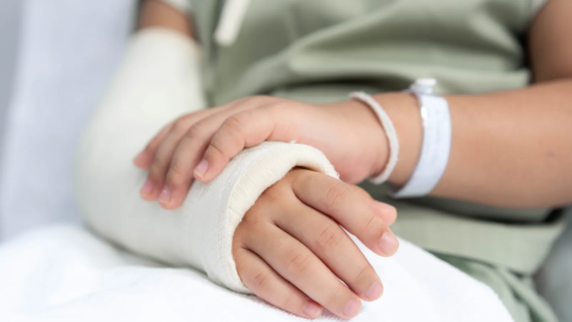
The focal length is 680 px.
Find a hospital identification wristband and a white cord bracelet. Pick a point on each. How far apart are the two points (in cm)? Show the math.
Hospital identification wristband: at (430, 140), depth ≈ 34.2 cm
White cord bracelet: at (387, 130), depth ≈ 33.4 cm
Offset in the image plane ≈ 2.3 cm
Depth offset = 34.2 − 33.4 = 0.8 cm
Total distance = √(offset in the image plane² + depth offset²) = √(2.3² + 0.8²) = 2.4 cm
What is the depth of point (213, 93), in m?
0.456
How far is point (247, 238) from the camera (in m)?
0.284
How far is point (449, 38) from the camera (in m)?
0.397
